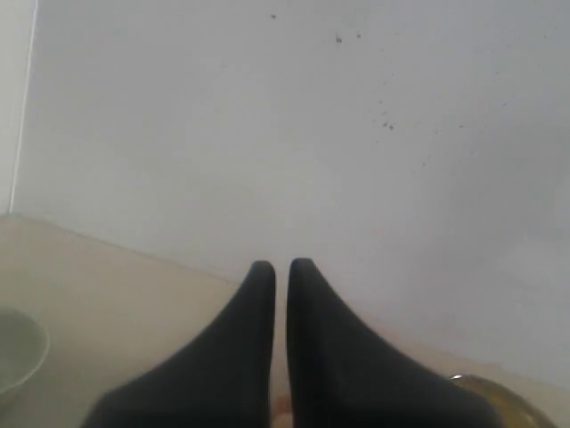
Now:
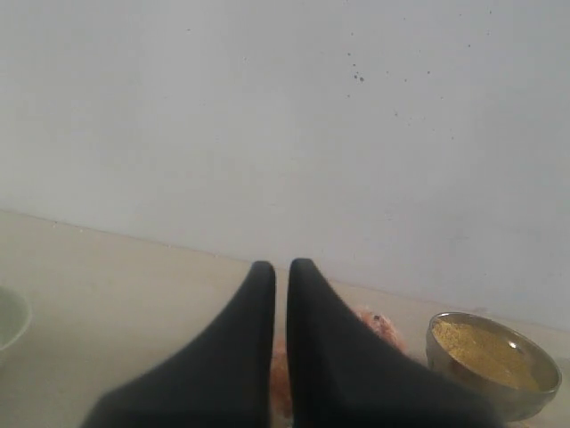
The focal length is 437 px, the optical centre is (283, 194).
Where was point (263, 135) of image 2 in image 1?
[289, 172]
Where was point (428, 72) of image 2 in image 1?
[461, 126]
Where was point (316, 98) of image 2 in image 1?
[345, 142]
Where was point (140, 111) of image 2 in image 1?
[172, 139]
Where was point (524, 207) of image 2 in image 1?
[549, 269]
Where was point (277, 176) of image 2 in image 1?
[299, 213]
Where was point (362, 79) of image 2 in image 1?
[391, 128]
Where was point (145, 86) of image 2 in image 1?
[179, 116]
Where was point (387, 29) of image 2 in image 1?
[422, 81]
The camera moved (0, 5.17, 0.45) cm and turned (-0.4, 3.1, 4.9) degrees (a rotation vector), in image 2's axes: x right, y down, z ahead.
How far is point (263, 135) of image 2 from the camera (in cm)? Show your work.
Match in image 1: (289, 172)
Lens distortion: small
With the camera's turn undone = (289, 172) rotated by (0.4, -3.1, -4.9) degrees = (263, 170)
Disparity in y = 170 - 135 = 35 px
Pixels from centre = 170 - 194 = -24 px
Depth = (focal length × move down - pixels from centre × move ahead) / disparity = (437 × 5.17 - (-24) × 0.45) / 35 = (2259.29 - (-10.8)) / 35 = 2270.09 / 35 = 64.9 cm
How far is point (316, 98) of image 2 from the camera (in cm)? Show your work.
Match in image 1: (345, 142)
Lens distortion: small
With the camera's turn undone = (345, 142) rotated by (0.4, -3.1, -4.9) degrees = (316, 135)
Disparity in y = 135 - 98 = 37 px
Pixels from centre = 135 - 194 = -59 px
Depth = (focal length × move down - pixels from centre × move ahead) / disparity = (437 × 5.17 - (-59) × 0.45) / 37 = (2259.29 - (-26.55)) / 37 = 2285.84 / 37 = 61.8 cm
